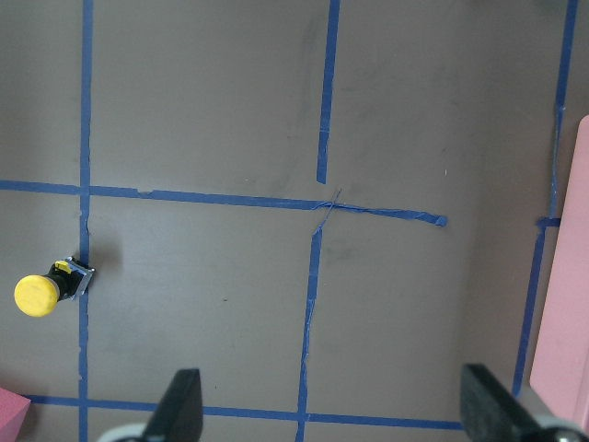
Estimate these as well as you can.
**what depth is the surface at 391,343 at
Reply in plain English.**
46.4 cm.

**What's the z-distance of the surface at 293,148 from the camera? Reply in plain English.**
I'd estimate 43.6 cm.

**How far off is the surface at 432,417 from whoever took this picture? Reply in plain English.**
It's 47.6 cm away.

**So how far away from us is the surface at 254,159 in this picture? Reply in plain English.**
About 43.7 cm.

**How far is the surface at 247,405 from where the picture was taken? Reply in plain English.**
It's about 47.3 cm away.

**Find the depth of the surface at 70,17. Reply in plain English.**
About 41.7 cm.

